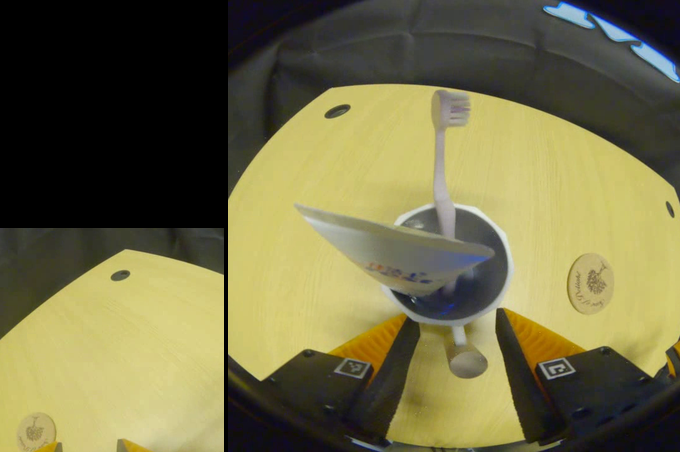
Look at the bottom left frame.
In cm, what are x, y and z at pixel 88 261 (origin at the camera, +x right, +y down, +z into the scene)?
(-6.8, -32.2, 63.6)

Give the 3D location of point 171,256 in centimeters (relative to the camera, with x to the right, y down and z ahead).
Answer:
(28.7, -45.0, 79.4)

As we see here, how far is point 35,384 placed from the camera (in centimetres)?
35.0

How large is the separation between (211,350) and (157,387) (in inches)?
4.11

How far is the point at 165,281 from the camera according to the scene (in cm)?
43.0

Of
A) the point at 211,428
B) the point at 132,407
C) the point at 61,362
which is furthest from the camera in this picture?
the point at 61,362

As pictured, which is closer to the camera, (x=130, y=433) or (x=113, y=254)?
(x=130, y=433)

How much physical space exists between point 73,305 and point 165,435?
422mm

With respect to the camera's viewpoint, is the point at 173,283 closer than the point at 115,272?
Yes

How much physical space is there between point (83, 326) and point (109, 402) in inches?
8.52

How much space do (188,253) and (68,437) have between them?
869 millimetres

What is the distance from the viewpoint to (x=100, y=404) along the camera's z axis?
10.57 inches

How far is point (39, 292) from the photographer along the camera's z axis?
60.5 centimetres

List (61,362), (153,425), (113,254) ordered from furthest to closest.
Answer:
(113,254), (61,362), (153,425)

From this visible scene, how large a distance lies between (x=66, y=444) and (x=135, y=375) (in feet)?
0.515

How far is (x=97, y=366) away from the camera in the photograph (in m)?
0.324

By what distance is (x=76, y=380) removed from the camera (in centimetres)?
31.9

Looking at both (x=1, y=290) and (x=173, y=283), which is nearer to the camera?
(x=173, y=283)

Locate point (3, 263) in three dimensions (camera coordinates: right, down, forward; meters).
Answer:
(-0.311, -0.287, 0.486)

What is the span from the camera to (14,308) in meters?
0.587

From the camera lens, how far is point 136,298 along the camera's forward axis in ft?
1.375

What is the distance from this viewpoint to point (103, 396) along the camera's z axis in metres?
0.277

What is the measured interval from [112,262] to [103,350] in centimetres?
43.8
